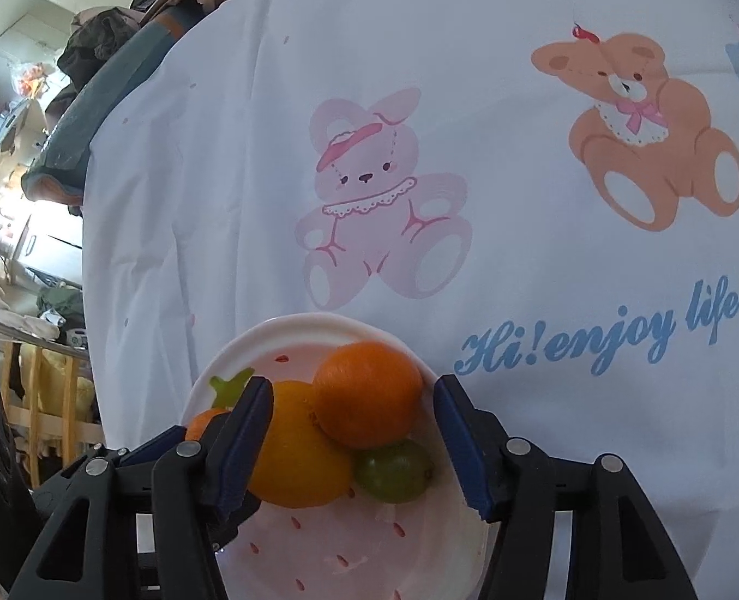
**Tell me the distance between the camera and the spot at (106, 106). In m, please.**
Roughly 0.316m

**camera to the spot at (194, 246) distance pls
In m, please.**
Roughly 0.258m

**I'd like to know which is nearer the camera: the spot at (161, 47) or the spot at (344, 559).**
The spot at (344, 559)

**Is the spot at (156, 290) in excess of 0.5m from the lens? (Y/N)**
N

**Judge whether the spot at (372, 425) lies more than 0.23m away from the camera. (Y/N)**
N

